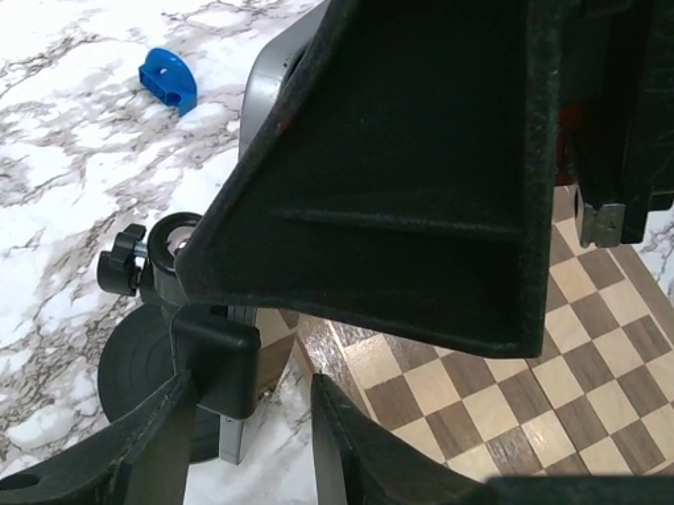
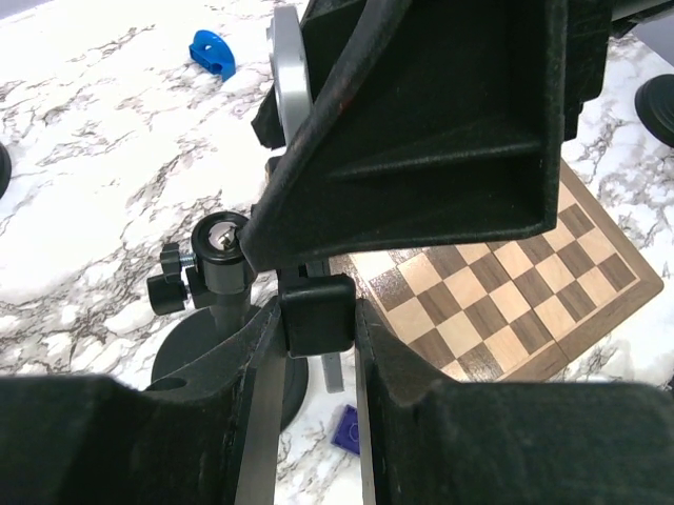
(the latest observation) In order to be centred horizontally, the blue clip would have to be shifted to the right.
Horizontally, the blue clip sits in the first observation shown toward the left.
